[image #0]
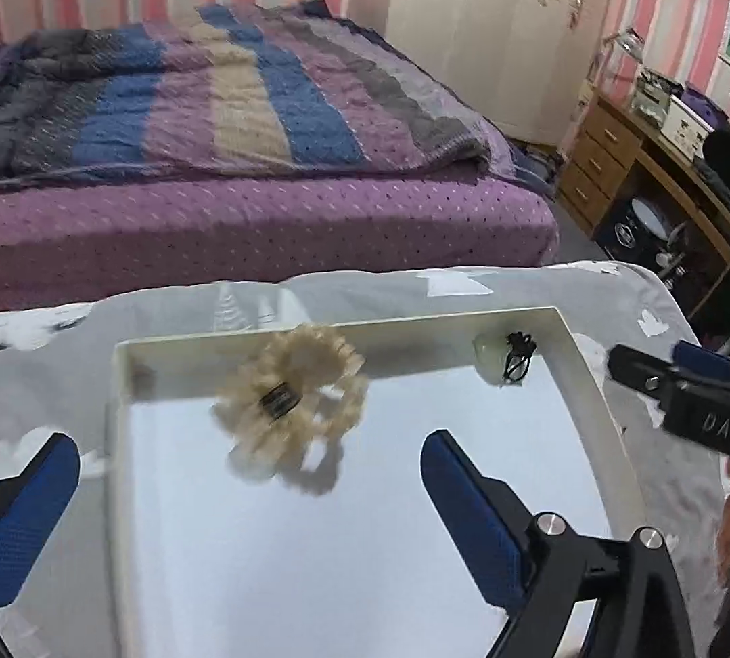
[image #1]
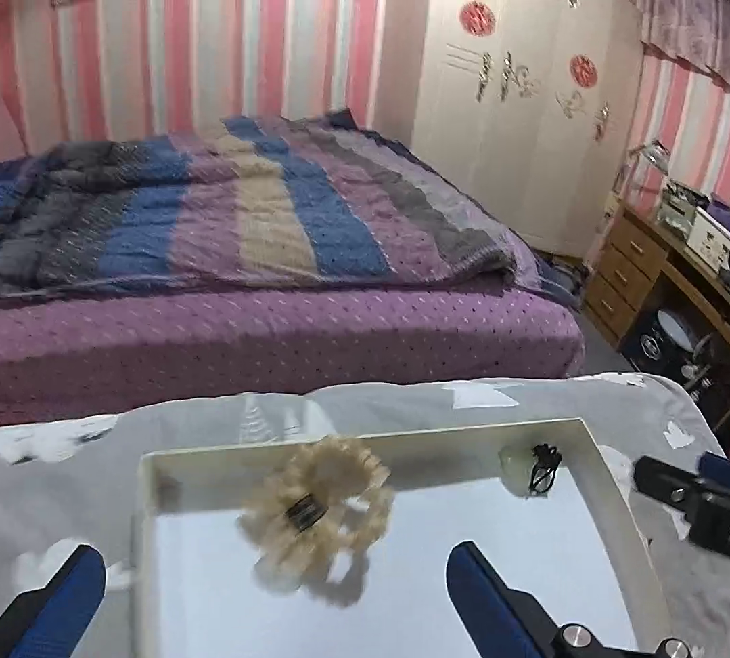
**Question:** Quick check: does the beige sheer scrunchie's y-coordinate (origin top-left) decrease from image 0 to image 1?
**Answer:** no

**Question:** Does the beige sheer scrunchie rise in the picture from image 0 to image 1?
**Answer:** no

